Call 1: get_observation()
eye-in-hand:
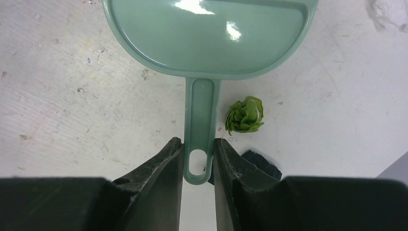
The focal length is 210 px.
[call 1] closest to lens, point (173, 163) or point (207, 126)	point (173, 163)
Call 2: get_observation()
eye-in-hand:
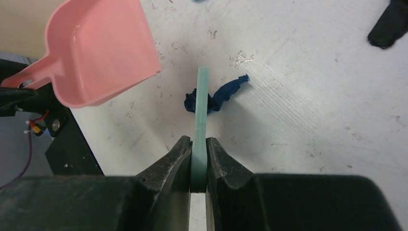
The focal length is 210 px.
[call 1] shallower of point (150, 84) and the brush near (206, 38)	brush near (206, 38)
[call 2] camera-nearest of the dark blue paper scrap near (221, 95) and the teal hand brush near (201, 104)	teal hand brush
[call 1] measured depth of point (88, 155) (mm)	232
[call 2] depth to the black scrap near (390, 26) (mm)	236
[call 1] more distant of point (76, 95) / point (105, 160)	point (105, 160)
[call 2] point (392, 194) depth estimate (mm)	225
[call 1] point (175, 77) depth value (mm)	207
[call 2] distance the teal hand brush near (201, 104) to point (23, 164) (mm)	674
